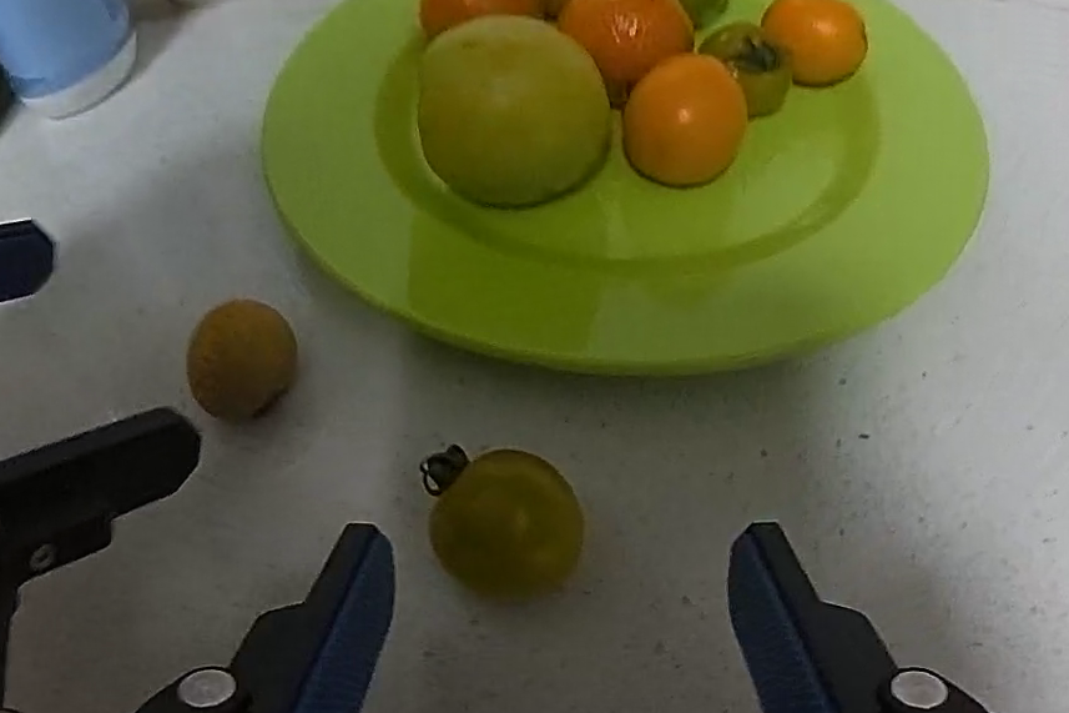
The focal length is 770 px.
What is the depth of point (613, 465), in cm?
16.9
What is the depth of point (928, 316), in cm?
19.1
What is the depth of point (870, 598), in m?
0.147
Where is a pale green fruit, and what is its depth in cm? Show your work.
Position in the image: (512, 101)
Endpoints: (418, 111), (610, 111)
Size in the image = 610 - 418 = 192 px
Actual size ≈ 4.8 cm
Depth = focal length * actual size / size in the image = 770 * 4.8 / 192 = 19.2 cm
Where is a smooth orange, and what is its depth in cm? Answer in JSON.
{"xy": [685, 118], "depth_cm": 19.6}
